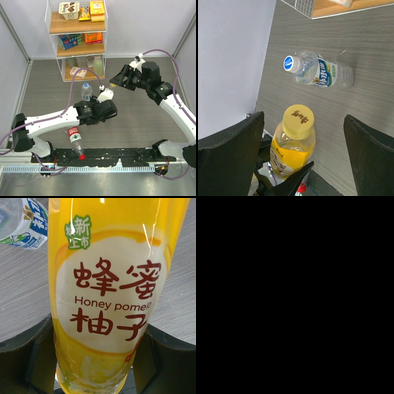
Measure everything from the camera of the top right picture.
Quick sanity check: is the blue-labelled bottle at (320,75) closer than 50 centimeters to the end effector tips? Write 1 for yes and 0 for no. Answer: 1
